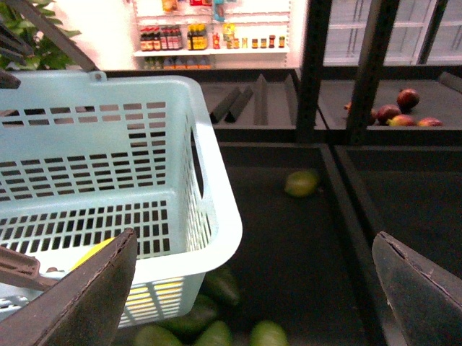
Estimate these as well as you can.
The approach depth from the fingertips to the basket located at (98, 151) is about 0.299 m.
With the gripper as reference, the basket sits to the left.
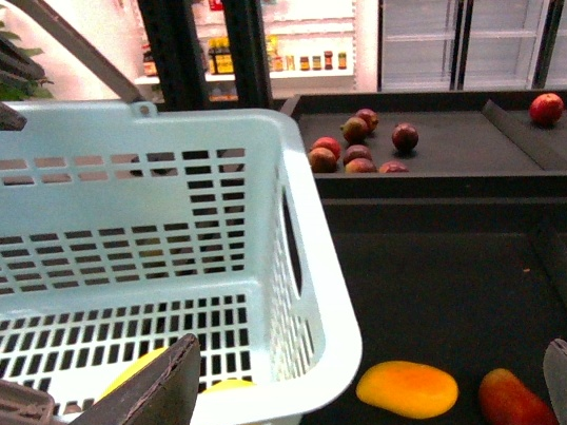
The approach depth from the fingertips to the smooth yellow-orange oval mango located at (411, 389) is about 0.262 m.
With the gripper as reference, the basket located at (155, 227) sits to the left.
